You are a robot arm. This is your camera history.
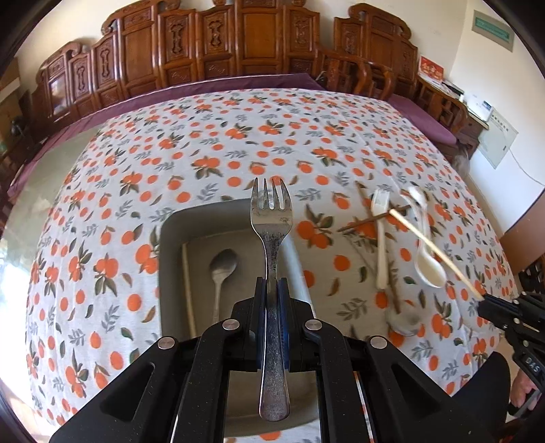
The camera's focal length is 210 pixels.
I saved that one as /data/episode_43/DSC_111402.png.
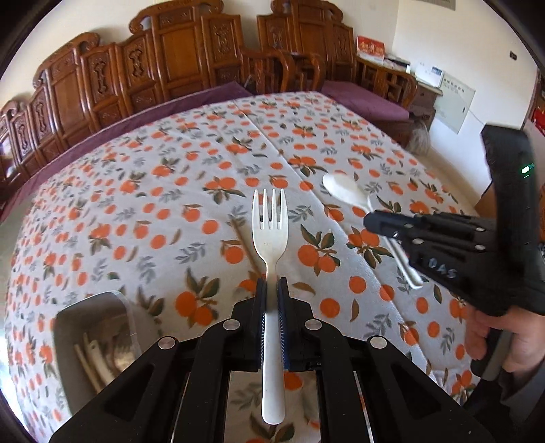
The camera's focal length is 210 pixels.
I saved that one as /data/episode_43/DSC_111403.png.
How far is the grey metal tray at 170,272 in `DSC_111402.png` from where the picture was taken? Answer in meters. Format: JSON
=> {"result_m": 0.185}
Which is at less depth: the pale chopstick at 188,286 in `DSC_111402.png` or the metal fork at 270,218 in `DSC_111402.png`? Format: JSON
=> {"result": "metal fork"}
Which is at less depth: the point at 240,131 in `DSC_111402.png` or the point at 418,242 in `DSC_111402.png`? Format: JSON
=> {"result": "point at 418,242 in `DSC_111402.png`"}
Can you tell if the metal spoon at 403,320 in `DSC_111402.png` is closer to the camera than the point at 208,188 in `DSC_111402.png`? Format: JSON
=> {"result": true}
